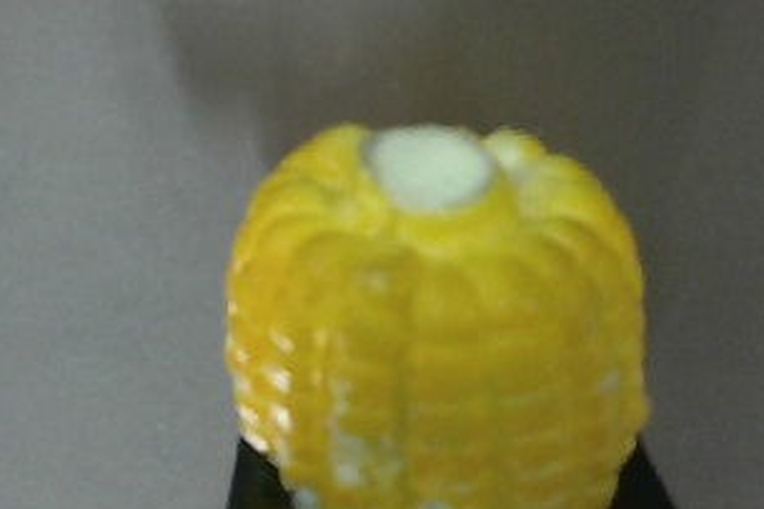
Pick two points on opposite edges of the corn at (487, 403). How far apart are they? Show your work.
Actual size ≈ 4.5 cm
Endpoints: (236, 403), (647, 403)
Apparent size = 647 - 236 = 411 px
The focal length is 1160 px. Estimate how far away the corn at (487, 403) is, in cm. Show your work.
Distance from the camera = focal length × actual size / apparent size = 1160 × 4.5 / 411 = 12.7 cm
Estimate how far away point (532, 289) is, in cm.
11.5
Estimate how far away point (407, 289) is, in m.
0.116
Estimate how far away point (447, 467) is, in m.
0.115
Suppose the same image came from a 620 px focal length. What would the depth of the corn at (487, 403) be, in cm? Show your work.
Distance from the camera = focal length × actual size / apparent size = 620 × 4.5 / 411 = 6.8 cm
